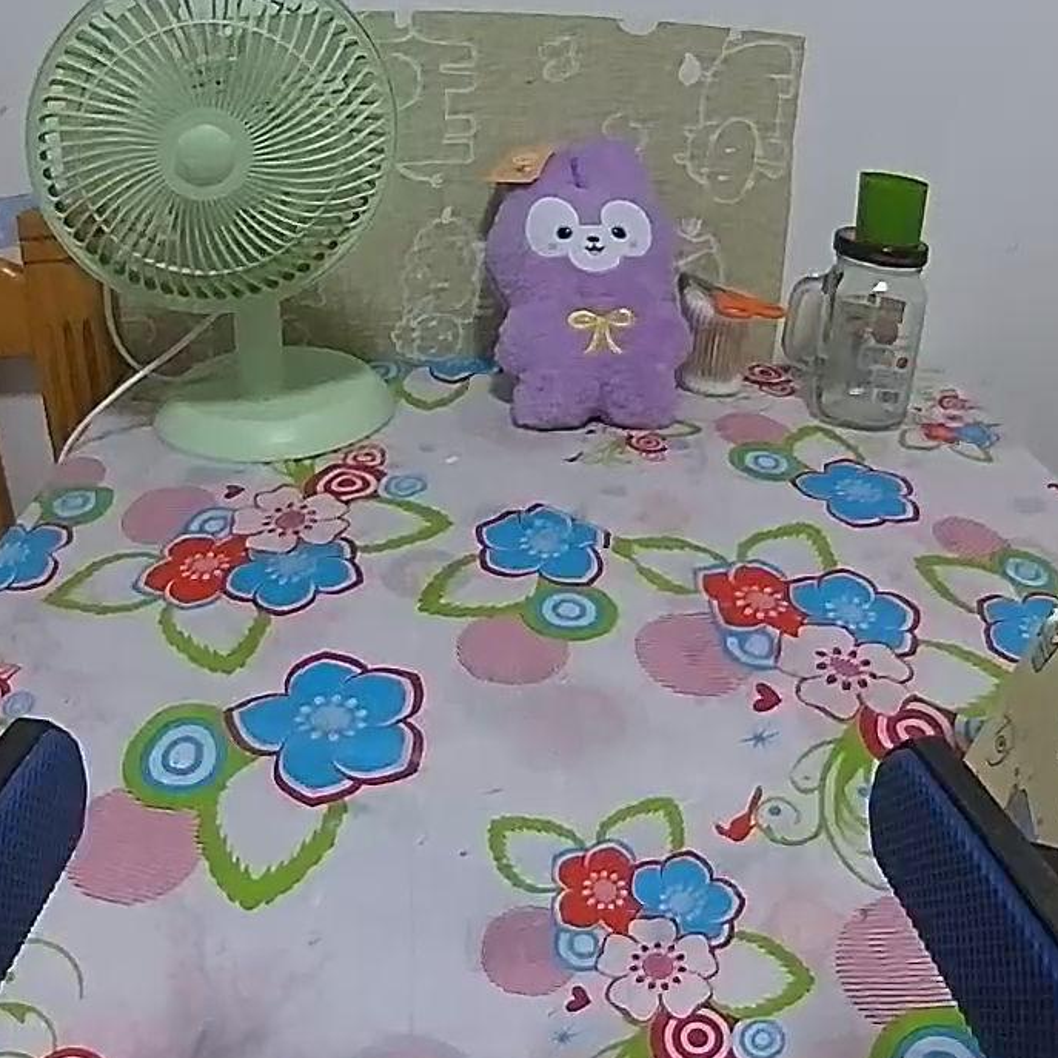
If the photo were mistakenly rotated 180 degrees and then flipped top-to-bottom, which side of centre would the pale yellow cartoon-print fabric basket seen at x=1057, y=753 be on, left or right?
a: right
b: left
b
On a mirror-reversed display of this view, which side of the green lid would the green desk fan show up on, right or left?
a: right
b: left
a
Would a small pan to the right move the pale yellow cartoon-print fabric basket seen at x=1057, y=753 closer to the edge of the picture?
a: yes
b: no
b
Suppose something hits the green desk fan on the side next to the green lid. Does the green desk fan move right or left in the image?
a: right
b: left
b
If you index the photo as a matrix with rows counted from the top, does the green desk fan sit in a later row than the purple plush toy?
a: yes
b: no
b
